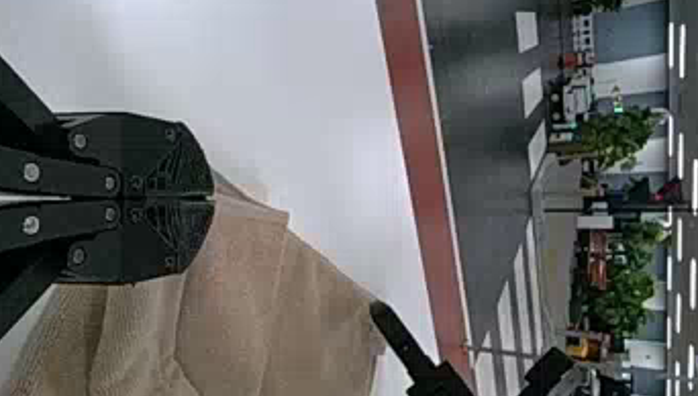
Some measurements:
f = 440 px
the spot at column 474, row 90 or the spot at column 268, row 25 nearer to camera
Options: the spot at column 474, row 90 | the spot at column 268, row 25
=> the spot at column 268, row 25
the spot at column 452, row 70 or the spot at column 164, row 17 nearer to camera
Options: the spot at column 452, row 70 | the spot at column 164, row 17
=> the spot at column 164, row 17
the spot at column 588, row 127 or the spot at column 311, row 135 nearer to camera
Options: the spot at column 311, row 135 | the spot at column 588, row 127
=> the spot at column 311, row 135
